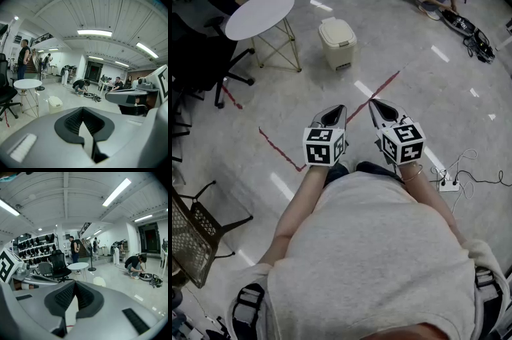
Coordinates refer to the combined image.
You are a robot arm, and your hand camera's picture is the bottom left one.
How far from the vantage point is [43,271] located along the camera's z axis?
118.7 cm

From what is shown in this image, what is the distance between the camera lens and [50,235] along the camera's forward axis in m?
1.671

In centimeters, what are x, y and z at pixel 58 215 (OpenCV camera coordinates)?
(-114.0, -199.1, 179.0)

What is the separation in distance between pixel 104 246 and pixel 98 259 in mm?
1920

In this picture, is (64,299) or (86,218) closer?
(64,299)

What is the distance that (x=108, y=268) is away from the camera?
88.66 inches

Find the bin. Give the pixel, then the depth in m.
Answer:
(99,281), 0.850 m

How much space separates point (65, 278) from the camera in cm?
159.5

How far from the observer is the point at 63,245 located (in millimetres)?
2249

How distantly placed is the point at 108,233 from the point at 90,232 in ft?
6.254

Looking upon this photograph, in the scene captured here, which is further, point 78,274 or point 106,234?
point 106,234

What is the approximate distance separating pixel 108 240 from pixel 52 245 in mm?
4143

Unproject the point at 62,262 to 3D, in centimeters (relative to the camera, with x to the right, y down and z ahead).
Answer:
(-74.1, 23.6, 160.2)

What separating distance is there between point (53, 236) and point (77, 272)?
1854mm

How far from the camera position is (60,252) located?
5.244 feet

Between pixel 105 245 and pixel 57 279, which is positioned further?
pixel 105 245

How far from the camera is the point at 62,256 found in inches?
64.12

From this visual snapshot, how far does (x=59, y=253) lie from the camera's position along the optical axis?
61.58 inches
